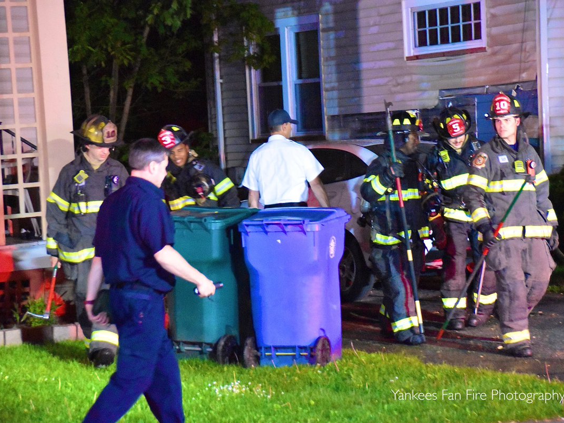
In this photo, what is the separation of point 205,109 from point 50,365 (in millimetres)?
23505

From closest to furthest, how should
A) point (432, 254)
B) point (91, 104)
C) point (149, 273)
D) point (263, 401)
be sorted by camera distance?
point (149, 273)
point (263, 401)
point (432, 254)
point (91, 104)

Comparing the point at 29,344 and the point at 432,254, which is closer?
the point at 29,344

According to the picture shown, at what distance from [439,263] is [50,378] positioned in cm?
695

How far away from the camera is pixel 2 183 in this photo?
54.5 feet

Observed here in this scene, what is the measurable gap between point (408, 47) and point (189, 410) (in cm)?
1475

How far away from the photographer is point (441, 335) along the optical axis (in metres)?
14.3

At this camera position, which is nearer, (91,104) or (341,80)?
(341,80)

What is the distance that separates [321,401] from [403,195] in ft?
12.8

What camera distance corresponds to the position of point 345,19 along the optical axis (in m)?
25.8

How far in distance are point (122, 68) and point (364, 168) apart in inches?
529

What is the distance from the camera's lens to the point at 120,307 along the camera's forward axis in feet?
28.5

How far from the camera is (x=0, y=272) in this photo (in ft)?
51.8

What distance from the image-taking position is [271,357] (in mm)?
12540

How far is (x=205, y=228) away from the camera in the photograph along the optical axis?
12.7 meters

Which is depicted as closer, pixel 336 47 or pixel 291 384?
pixel 291 384

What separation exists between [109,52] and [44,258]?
10182 millimetres

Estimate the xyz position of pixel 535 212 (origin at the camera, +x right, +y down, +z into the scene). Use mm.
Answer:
(2042, 4, 13271)

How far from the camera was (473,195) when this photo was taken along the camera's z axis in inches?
523

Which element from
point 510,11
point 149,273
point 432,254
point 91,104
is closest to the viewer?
point 149,273

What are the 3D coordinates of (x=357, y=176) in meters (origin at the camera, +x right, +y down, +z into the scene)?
(0.81, -0.38, 17.86)

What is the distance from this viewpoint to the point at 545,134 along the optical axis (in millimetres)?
21623

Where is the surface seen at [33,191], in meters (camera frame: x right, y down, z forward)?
(-2.72, -0.22, 18.03)
